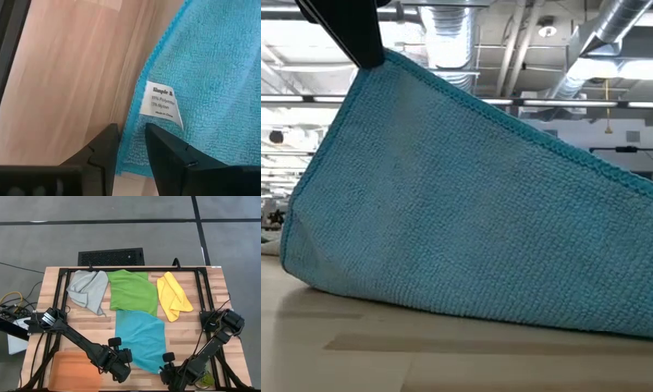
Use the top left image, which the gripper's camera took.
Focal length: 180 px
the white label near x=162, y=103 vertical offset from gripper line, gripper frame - up by 0.020 meters
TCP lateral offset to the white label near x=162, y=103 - right by 0.015 meters
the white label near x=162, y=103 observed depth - 0.096 meters
